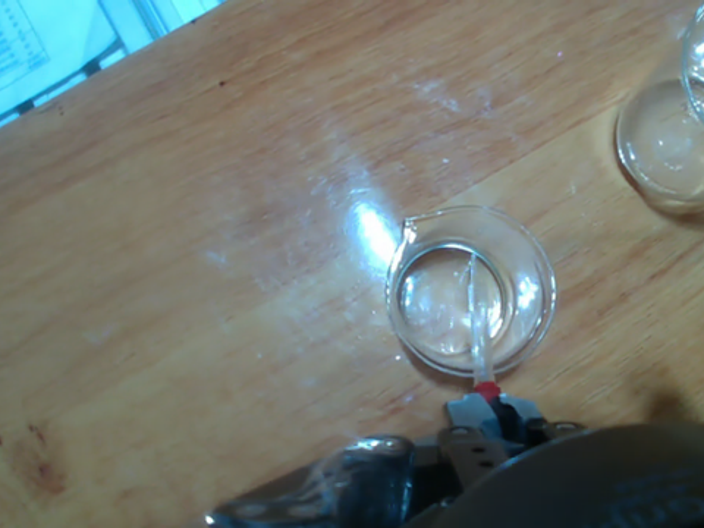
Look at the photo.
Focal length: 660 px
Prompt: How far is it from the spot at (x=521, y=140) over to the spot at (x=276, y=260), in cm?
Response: 15.4 centimeters

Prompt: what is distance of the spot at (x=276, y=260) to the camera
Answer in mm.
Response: 374 millimeters

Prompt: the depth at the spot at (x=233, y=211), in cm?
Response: 37.9 centimeters

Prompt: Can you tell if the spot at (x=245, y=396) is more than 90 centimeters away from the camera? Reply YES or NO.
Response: NO

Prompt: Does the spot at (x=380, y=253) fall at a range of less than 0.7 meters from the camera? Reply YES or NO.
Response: YES

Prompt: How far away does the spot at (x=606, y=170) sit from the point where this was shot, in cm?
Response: 36.6 centimeters

